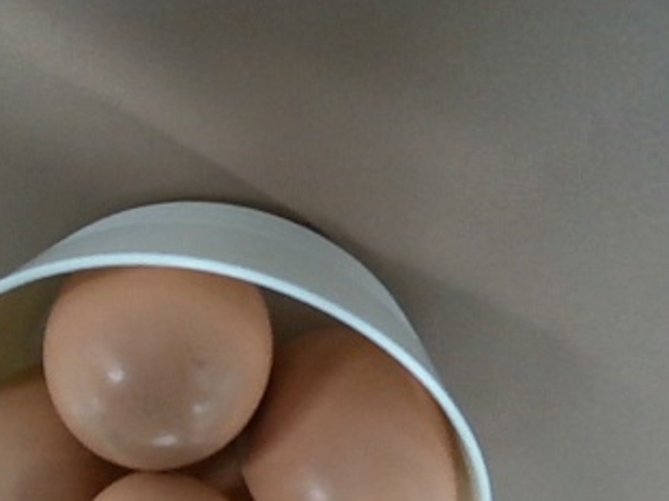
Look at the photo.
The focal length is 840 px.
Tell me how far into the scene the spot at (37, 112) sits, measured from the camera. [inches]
6.6
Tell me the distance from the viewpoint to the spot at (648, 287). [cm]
18.2
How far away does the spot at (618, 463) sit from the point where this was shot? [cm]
20.6
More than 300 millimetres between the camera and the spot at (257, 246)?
no
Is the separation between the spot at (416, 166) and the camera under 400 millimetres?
yes
